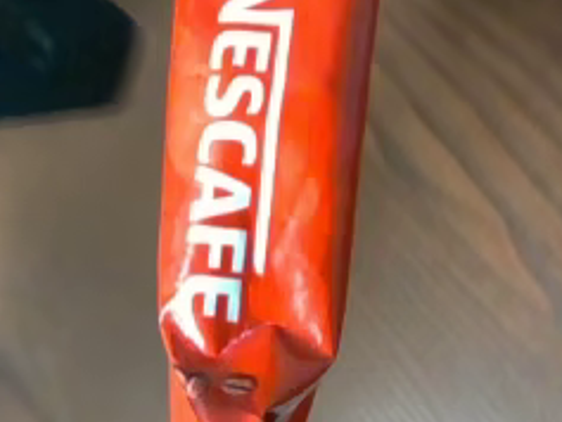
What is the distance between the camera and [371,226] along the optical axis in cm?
28.8

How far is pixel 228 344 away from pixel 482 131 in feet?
0.688

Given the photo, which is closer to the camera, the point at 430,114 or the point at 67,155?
the point at 430,114

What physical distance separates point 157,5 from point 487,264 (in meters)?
0.226

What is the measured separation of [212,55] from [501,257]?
0.612 feet

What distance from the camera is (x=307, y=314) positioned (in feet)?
0.295

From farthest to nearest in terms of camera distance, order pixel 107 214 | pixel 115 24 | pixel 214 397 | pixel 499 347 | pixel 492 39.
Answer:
pixel 107 214, pixel 492 39, pixel 499 347, pixel 115 24, pixel 214 397

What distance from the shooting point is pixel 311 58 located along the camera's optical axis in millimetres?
94

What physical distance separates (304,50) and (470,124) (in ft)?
0.655

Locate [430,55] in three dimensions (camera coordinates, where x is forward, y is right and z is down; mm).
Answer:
(302, 57, -60)

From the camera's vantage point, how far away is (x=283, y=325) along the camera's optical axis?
9.0cm

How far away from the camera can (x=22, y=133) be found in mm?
419

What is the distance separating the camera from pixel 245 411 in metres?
0.088

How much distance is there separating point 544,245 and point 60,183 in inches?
9.43

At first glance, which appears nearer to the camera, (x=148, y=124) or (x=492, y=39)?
(x=492, y=39)

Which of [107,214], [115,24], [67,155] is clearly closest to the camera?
[115,24]

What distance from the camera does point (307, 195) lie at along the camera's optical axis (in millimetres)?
92

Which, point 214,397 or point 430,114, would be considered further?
point 430,114

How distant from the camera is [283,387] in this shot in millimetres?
89

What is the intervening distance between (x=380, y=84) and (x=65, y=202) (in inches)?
6.70

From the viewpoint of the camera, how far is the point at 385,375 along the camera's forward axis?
0.265 metres

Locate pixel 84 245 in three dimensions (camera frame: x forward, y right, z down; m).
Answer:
(0.364, -0.095, 0.016)

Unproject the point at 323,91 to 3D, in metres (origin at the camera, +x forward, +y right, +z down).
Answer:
(0.093, 0.005, -0.014)
